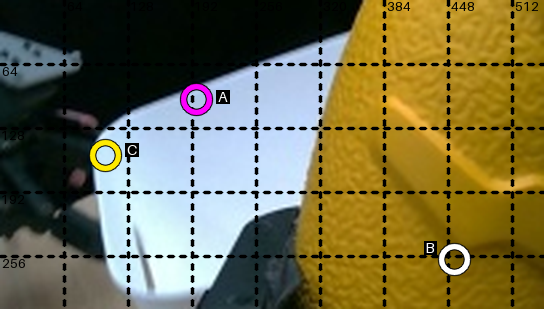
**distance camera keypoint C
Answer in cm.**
32.1 centimeters

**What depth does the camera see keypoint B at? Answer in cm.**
6.4 centimeters

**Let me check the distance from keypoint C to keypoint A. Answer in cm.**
6.3 centimeters

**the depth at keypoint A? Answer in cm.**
35.5 centimeters

